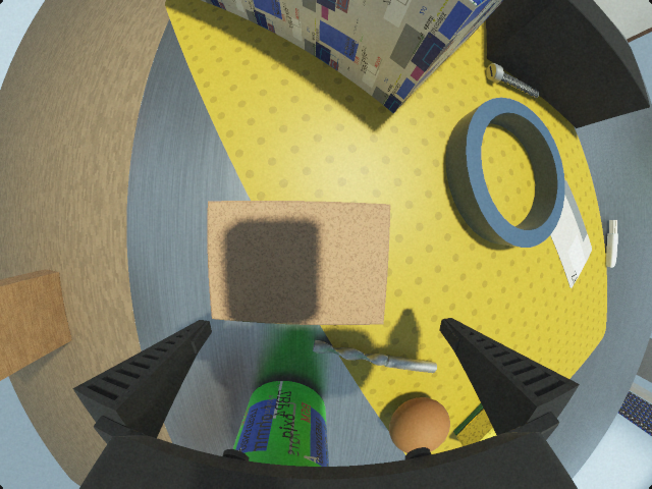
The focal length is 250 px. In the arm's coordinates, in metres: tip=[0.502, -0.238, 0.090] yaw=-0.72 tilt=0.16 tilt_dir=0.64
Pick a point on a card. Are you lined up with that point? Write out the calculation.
Card: pixel (572, 238)
Going straight down, the gripper lands at: (323, 304)
Error right in the picture: about 0.221 m
Error up in the picture: about 0.039 m
Picture right, in the arm's axes = (cos(yaw), sin(yaw)) = (cos(-0.72), sin(-0.72)) = (0.752, -0.659)
Picture up, in the arm's axes = (-sin(yaw), cos(yaw)) = (0.659, 0.752)
Move = error right * picture right + error up * picture up = 0.221 * (0.752, -0.659) + 0.039 * (0.659, 0.752) = (0.192, -0.116) m
Target = tip + move = (0.502, -0.238) + (0.192, -0.116) = (0.694, -0.354) m
Distance to move = sqrt(0.192^2 + (-0.116)^2) = 0.224 m
Lined up (within 0.02 m)? 0.224 >= 0.02, so no
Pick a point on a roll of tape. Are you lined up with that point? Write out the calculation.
Roll of tape: pixel (474, 184)
Going straight down, the gripper lands at: (323, 304)
Error right in the picture: about 0.080 m
Error up in the picture: about 0.069 m
Picture right, in the arm's axes = (cos(yaw), sin(yaw)) = (cos(-0.72), sin(-0.72)) = (0.752, -0.659)
Picture up, in the arm's axes = (-sin(yaw), cos(yaw)) = (0.659, 0.752)
Move = error right * picture right + error up * picture up = 0.080 * (0.752, -0.659) + 0.069 * (0.659, 0.752) = (0.106, -0.001) m
Target = tip + move = (0.502, -0.238) + (0.106, -0.001) = (0.608, -0.239) m
Distance to move = sqrt(0.106^2 + (-0.001)^2) = 0.106 m
Lined up (within 0.02 m)? 0.106 >= 0.02, so no
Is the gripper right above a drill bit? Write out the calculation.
Drill bit: pixel (377, 358)
Going straight down, the gripper lands at: (323, 304)
Error right in the picture: about 0.033 m
Error up in the picture: about -0.035 m
Picture right, in the arm's axes = (cos(yaw), sin(yaw)) = (cos(-0.72), sin(-0.72)) = (0.752, -0.659)
Picture up, in the arm's axes = (-sin(yaw), cos(yaw)) = (0.659, 0.752)
Move = error right * picture right + error up * picture up = 0.033 * (0.752, -0.659) + (-0.035) * (0.659, 0.752) = (0.002, -0.048) m
Target = tip + move = (0.502, -0.238) + (0.002, -0.048) = (0.504, -0.286) m
Distance to move = sqrt(0.002^2 + (-0.048)^2) = 0.048 m
Lined up (within 0.02 m)? 0.048 >= 0.02, so no
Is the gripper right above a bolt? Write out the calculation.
Bolt: pixel (497, 74)
Going straight down, the gripper lands at: (323, 304)
Error right in the picture: about 0.125 m
Error up in the picture: about 0.158 m
Picture right, in the arm's axes = (cos(yaw), sin(yaw)) = (cos(-0.72), sin(-0.72)) = (0.752, -0.659)
Picture up, in the arm's axes = (-sin(yaw), cos(yaw)) = (0.659, 0.752)
Move = error right * picture right + error up * picture up = 0.125 * (0.752, -0.659) + 0.158 * (0.659, 0.752) = (0.198, 0.036) m
Target = tip + move = (0.502, -0.238) + (0.198, 0.036) = (0.700, -0.202) m
Distance to move = sqrt(0.198^2 + 0.036^2) = 0.201 m
Lined up (within 0.02 m)? 0.201 >= 0.02, so no
